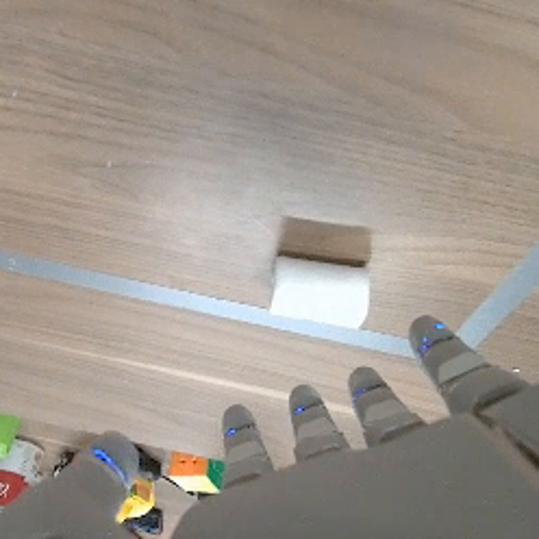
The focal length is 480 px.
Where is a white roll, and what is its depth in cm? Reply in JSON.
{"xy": [320, 294], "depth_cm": 27.2}
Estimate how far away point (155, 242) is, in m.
0.293
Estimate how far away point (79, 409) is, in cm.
50.2
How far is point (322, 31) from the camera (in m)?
0.187
